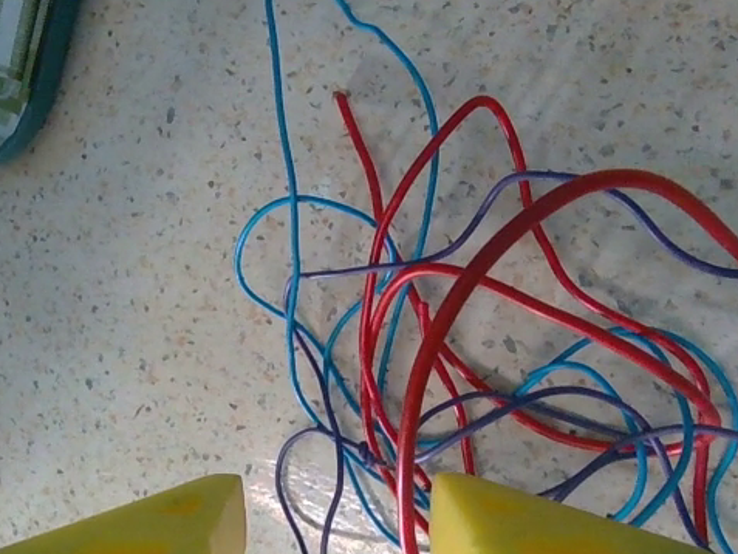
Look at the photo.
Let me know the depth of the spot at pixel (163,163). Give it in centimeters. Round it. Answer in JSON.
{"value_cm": 21}
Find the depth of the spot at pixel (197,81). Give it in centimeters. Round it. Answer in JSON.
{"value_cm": 20}
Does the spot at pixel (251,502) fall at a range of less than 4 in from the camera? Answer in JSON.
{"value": false}
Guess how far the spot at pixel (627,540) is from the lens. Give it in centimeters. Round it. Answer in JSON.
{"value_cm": 7}
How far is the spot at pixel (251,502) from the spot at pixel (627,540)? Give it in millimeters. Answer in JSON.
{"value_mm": 156}
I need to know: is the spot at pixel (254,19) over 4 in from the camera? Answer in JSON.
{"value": true}
